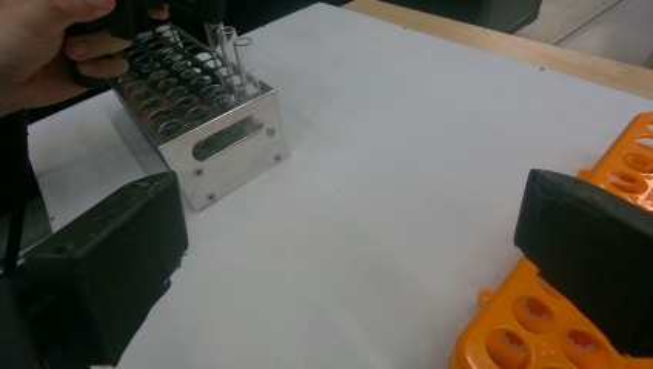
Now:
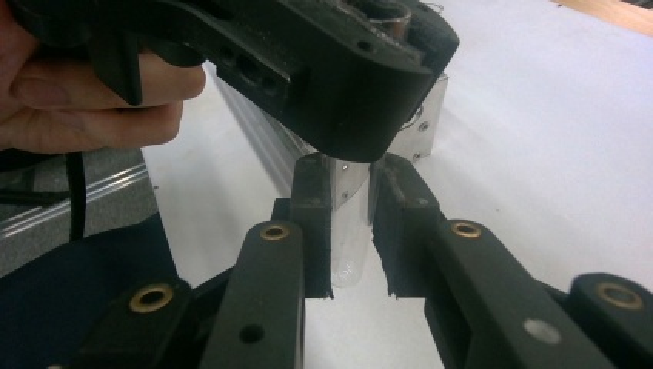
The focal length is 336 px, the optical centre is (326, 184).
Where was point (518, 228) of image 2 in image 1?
[352, 200]
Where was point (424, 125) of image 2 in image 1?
[271, 131]
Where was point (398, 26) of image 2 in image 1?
moved
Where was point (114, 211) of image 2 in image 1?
hidden
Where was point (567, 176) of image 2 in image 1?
[394, 156]
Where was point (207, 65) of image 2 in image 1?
[107, 110]
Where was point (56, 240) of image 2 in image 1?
out of view
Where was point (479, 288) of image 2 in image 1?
on the gripper
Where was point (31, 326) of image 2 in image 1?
out of view
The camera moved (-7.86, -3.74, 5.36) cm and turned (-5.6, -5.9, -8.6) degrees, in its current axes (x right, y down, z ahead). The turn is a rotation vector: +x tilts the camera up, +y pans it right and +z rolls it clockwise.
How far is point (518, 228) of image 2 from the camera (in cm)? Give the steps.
In image 1: (352, 200)
Lens distortion: small
With the camera's turn undone = (352, 200) rotated by (5.6, 5.9, 8.6) degrees = (387, 174)
Disparity in x = 387 − 518 = -131 px
Pixels from centre = 387 − 326 = 61 px
Depth = (focal length × move right − pixels from centre × move ahead) ÷ disparity = (336 × (-7.86) − 61 × 5.36) ÷ (-131) = (-2640.96 − 326.96) ÷ (-131) = -2967.92 ÷ (-131) = 22.7 cm
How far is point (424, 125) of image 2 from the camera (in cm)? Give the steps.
In image 1: (271, 131)
Lens distortion: small
With the camera's turn undone = (271, 131) rotated by (5.6, 5.9, 8.6) degrees = (316, 92)
Disparity in x = 316 − 424 = -108 px
Pixels from centre = 316 − 326 = -10 px
Depth = (focal length × move right − pixels from centre × move ahead) ÷ disparity = (336 × (-7.86) − (-10) × 5.36) ÷ (-108) = (-2640.96 − (-53.6)) ÷ (-108) = -2587.36 ÷ (-108) = 24.0 cm
